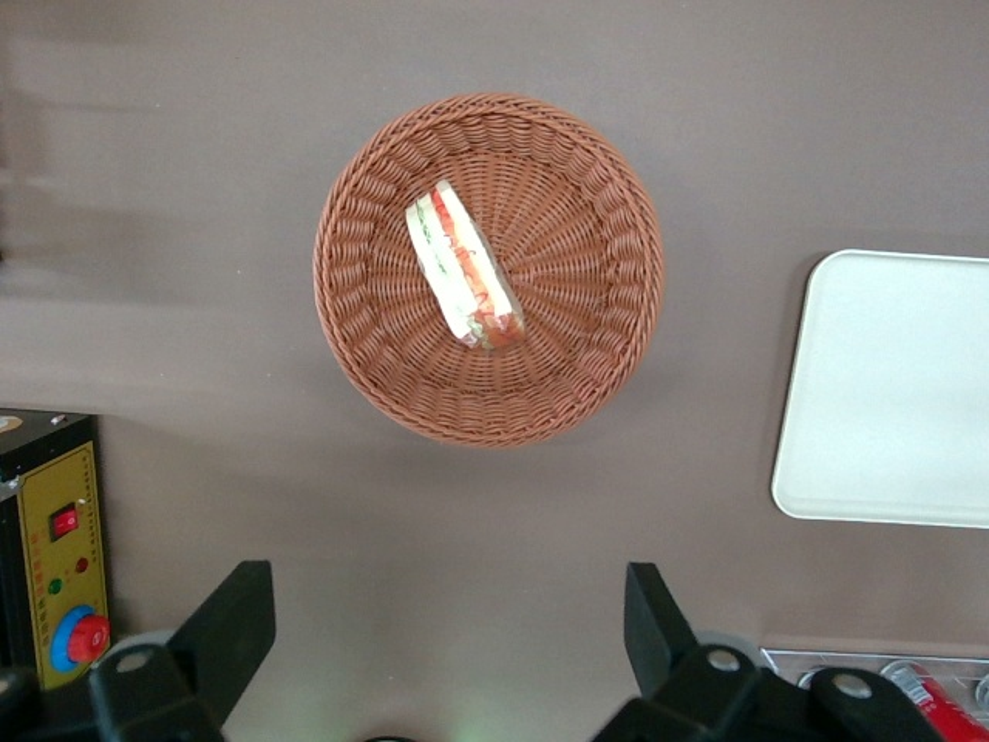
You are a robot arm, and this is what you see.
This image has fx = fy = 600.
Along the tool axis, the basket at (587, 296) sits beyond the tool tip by 0.395 m.
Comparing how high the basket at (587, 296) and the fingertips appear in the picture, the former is higher.
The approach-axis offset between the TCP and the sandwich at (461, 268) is 0.309 m.
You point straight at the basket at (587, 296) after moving 0.095 m right and 0.063 m up.
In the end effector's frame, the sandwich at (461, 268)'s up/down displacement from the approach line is 0.086 m up.
